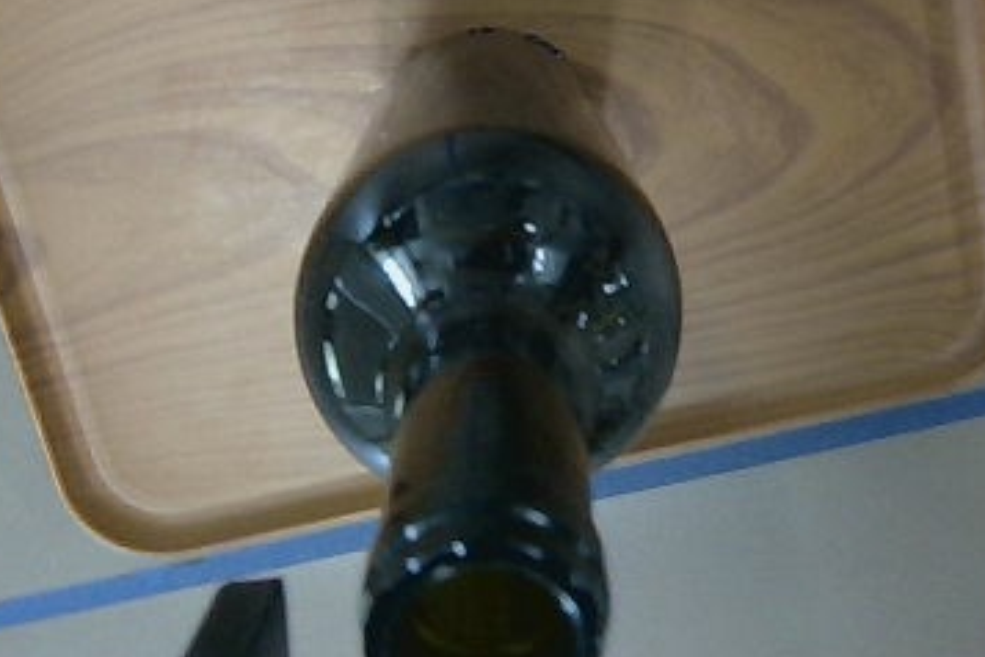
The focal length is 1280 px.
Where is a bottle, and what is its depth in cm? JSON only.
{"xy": [486, 305], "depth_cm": 20.7}
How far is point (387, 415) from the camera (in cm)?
21.7
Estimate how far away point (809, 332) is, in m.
0.411
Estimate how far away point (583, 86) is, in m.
0.382
